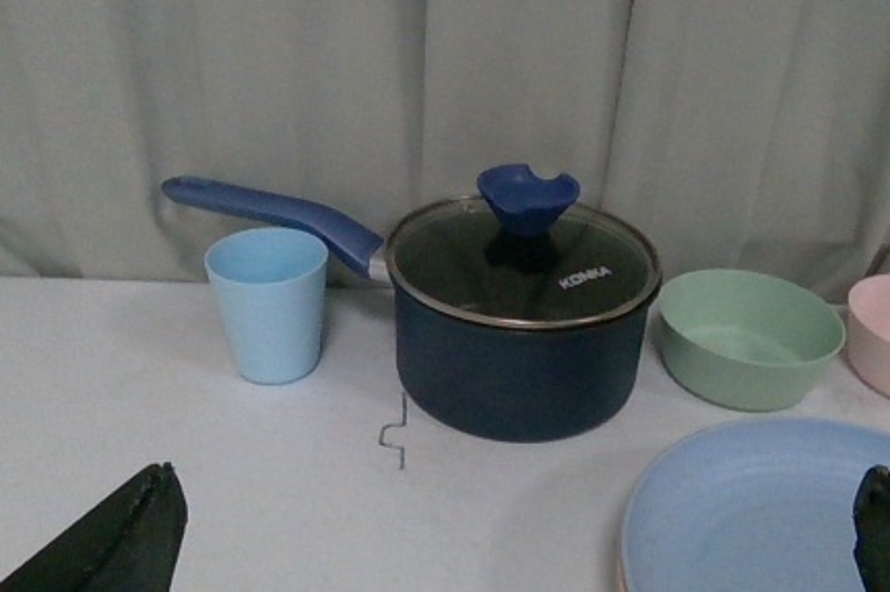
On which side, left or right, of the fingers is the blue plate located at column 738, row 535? That's right.
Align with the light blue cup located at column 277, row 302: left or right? Should be left.
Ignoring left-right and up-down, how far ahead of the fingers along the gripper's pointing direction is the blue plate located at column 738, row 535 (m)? 0.23 meters from the fingertips.
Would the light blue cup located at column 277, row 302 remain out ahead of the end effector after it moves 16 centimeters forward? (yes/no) Yes
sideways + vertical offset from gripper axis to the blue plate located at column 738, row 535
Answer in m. To line the gripper up with the blue plate located at column 738, row 535 in its own frame, it should move 0.15 meters to the right and 0.25 meters down.
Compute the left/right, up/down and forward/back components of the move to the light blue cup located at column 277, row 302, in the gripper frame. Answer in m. Shift 0.10 meters to the left, 0.18 meters down and 0.35 meters forward.
